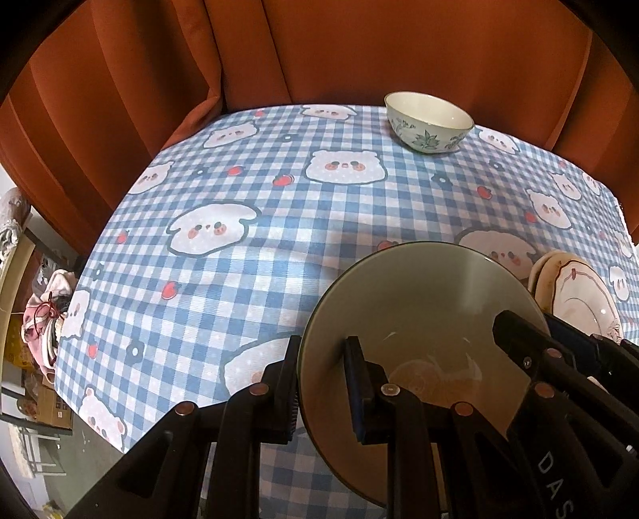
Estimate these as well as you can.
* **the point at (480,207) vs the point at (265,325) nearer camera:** the point at (265,325)
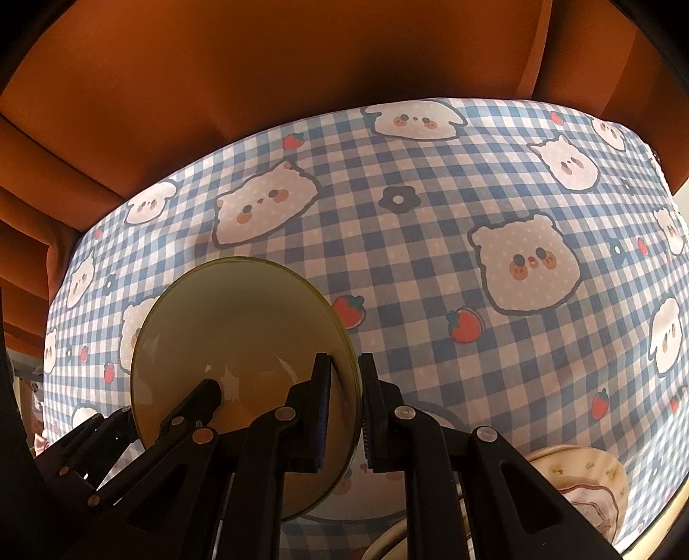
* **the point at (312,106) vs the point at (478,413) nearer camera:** the point at (478,413)
